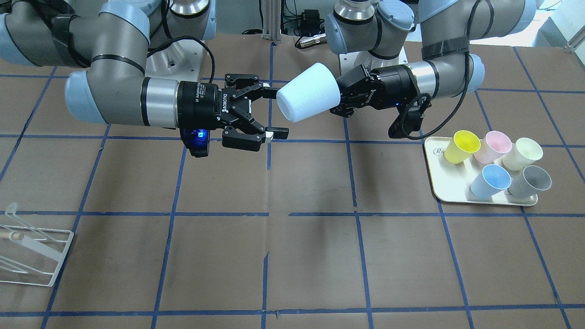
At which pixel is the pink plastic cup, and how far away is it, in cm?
(495, 144), 94.3 cm
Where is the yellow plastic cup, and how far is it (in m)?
(460, 148), 0.901 m
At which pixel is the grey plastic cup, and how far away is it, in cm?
(533, 180), 89.0 cm
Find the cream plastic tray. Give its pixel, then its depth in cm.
(450, 183), 91.8 cm
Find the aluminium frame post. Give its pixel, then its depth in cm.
(271, 9), 109.4 cm
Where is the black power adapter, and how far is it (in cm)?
(310, 23), 222.2 cm
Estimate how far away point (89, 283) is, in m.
0.74
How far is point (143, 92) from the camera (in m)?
0.47
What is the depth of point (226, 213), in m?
0.84
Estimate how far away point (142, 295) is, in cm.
73.7
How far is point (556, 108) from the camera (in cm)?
109.1
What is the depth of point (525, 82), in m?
1.15
